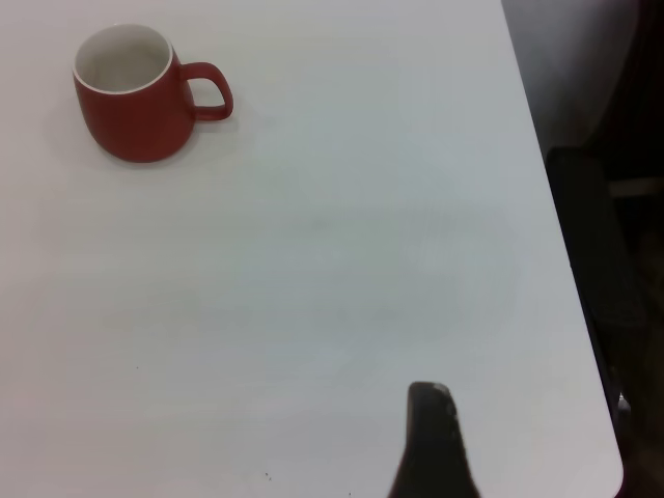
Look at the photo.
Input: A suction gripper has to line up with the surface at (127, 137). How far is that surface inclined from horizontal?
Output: around 87 degrees
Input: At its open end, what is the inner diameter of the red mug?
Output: around 7.9 cm
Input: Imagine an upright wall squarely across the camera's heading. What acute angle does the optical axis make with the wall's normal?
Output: around 61 degrees
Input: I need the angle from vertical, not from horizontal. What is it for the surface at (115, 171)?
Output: around 90 degrees
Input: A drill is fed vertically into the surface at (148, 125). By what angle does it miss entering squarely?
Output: around 86 degrees
